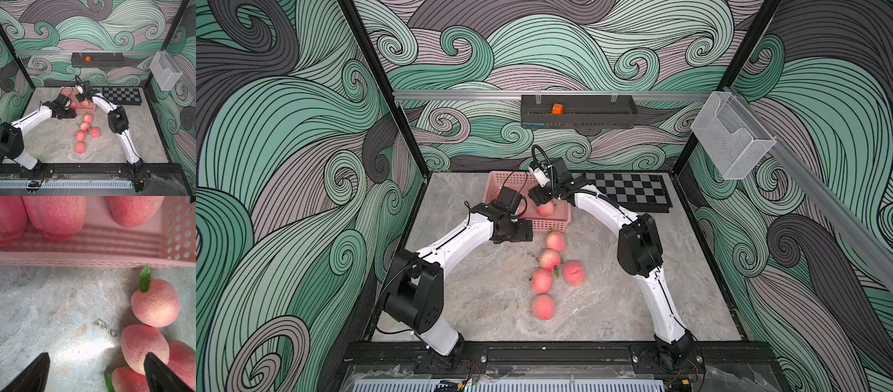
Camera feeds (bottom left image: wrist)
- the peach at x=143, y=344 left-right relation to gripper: right
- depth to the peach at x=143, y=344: 16.6 centimetres
